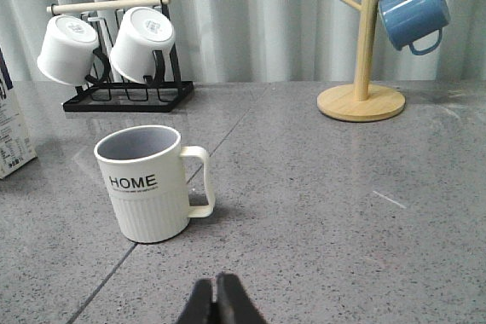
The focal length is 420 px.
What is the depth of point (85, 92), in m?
0.865
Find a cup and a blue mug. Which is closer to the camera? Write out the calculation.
Cup: pixel (163, 215), depth ≈ 38.5 cm
Blue mug: pixel (409, 20), depth ≈ 47.7 cm
Comparison: 38.5 < 47.7
Closer: cup
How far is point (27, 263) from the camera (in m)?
0.413
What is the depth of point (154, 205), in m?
0.376
